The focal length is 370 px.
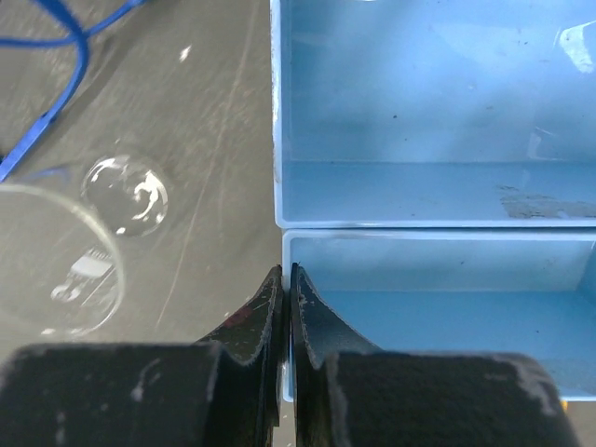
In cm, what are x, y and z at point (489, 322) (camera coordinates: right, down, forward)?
(9.1, 4.6, 17.2)

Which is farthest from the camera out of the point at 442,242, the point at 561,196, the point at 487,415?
the point at 442,242

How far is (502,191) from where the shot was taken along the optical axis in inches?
5.44

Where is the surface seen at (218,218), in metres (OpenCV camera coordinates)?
(-0.040, -0.004, 0.185)

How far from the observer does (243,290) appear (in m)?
0.203

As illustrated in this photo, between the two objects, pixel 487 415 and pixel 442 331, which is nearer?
pixel 487 415

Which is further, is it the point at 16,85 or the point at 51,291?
the point at 51,291

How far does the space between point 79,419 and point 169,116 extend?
0.513ft

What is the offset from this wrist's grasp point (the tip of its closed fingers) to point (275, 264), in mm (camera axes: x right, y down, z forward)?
(-9, 0, 47)

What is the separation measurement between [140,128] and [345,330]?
5.35 inches

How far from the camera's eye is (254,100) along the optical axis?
0.536 ft

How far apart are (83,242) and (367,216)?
154 millimetres

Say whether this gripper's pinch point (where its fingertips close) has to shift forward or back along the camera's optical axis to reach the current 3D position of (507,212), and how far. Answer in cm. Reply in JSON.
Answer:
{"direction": "back", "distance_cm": 2.7}

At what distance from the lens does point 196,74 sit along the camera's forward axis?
0.521 feet

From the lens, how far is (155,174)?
175 millimetres

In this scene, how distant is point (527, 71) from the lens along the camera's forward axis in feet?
0.505

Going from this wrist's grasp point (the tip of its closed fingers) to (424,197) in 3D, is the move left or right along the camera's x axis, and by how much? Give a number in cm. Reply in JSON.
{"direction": "right", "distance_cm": 5.0}

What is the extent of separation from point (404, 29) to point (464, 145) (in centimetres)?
5.7

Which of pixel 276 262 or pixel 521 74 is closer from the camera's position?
pixel 521 74

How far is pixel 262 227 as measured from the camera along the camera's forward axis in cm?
18.8

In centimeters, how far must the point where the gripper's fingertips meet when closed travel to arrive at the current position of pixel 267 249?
4.7

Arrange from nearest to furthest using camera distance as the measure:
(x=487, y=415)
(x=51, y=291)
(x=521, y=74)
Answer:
(x=487, y=415) → (x=521, y=74) → (x=51, y=291)

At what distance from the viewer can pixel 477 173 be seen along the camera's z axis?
6.14 inches

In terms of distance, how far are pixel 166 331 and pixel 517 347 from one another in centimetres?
18.3

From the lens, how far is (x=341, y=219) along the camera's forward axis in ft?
0.382

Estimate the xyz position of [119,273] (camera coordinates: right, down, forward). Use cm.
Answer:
(-9.7, 2.6, 19.8)

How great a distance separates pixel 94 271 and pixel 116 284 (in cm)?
1.4
